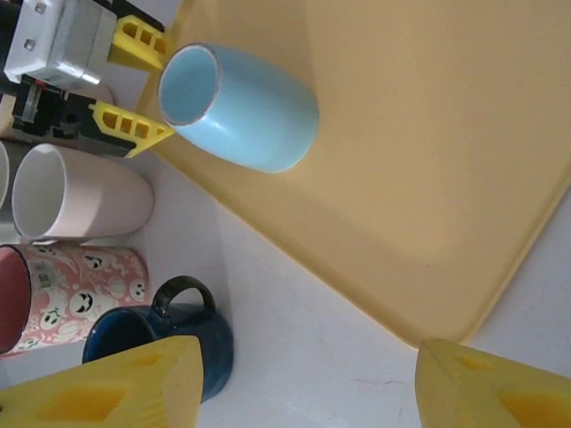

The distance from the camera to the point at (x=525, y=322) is 27 centimeters.
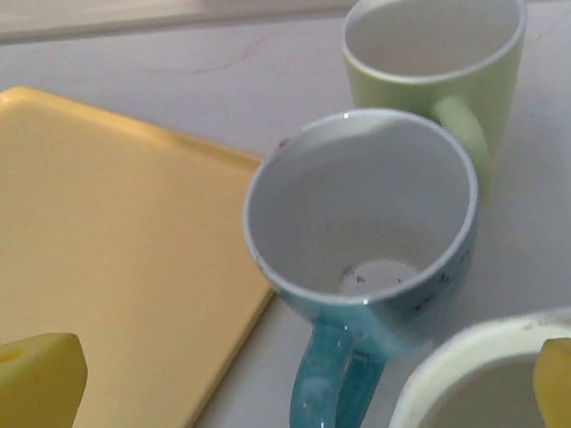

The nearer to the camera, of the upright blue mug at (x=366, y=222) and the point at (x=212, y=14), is the upright blue mug at (x=366, y=222).
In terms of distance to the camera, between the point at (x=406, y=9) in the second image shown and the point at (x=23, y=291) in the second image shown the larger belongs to the point at (x=23, y=291) in the second image shown.
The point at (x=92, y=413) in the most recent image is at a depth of 25 centimeters.
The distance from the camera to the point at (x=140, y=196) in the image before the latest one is 44 centimeters.
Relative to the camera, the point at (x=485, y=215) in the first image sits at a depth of 28 centimeters.
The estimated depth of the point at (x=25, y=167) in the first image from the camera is 40 centimeters.
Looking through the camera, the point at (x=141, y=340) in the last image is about 26 centimeters away.
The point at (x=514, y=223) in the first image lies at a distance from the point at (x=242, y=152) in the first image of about 19 centimeters.
